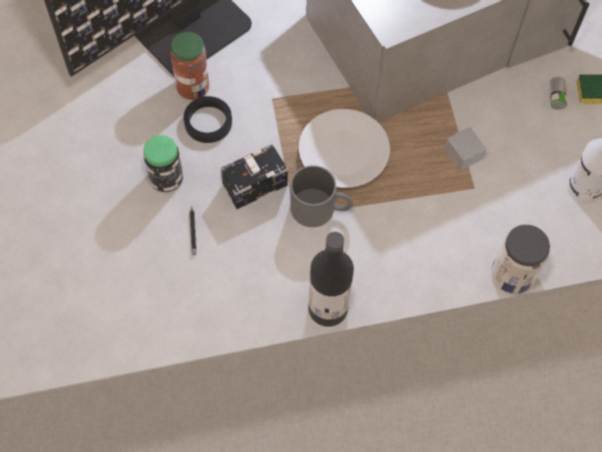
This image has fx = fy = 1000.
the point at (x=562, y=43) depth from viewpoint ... 2.15 meters.
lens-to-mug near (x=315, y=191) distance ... 2.01 meters.
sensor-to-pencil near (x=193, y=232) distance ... 1.96 meters.
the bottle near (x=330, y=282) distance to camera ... 1.71 meters.
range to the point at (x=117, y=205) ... 1.99 meters.
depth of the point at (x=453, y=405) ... 2.58 meters.
